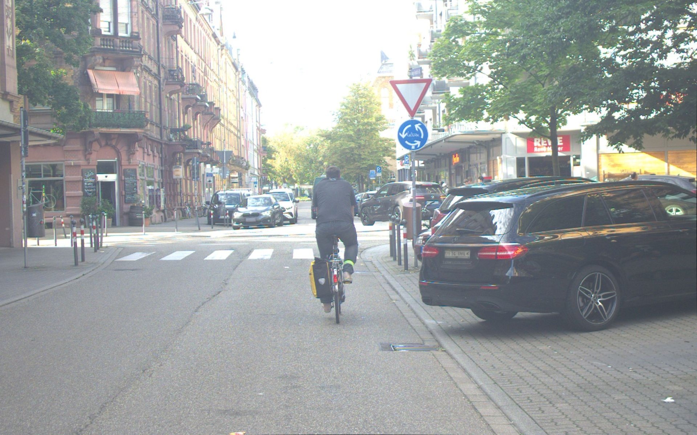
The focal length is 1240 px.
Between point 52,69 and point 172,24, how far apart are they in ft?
68.3

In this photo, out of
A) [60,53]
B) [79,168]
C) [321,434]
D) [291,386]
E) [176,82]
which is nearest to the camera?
[321,434]

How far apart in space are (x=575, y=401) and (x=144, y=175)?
169 ft

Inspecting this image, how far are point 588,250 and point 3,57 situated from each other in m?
23.9

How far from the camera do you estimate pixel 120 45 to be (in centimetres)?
5697

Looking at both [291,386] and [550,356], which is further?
[550,356]

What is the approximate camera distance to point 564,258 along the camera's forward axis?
12.2 meters

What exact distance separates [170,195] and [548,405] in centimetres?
5896

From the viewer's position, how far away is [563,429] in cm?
781

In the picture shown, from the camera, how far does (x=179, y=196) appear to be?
7136 centimetres

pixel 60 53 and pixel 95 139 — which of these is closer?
pixel 60 53

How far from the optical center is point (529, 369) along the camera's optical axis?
10477 mm

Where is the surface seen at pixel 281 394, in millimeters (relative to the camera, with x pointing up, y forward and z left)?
(-1367, 9414, 490)

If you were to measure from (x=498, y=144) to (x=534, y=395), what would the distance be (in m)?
47.4

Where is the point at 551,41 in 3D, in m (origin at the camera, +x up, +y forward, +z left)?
(3.11, 22.74, -3.76)

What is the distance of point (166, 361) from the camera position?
11.3 meters

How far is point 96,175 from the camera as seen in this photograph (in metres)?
56.9

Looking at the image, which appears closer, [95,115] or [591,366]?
[591,366]

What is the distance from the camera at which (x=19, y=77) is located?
3397cm

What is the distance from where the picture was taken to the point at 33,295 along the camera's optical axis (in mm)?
18727

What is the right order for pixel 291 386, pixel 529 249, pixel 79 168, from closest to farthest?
pixel 291 386, pixel 529 249, pixel 79 168

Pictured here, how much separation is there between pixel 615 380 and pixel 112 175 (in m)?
49.9

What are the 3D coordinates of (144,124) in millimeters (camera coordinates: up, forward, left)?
(4109, 57873, 9401)
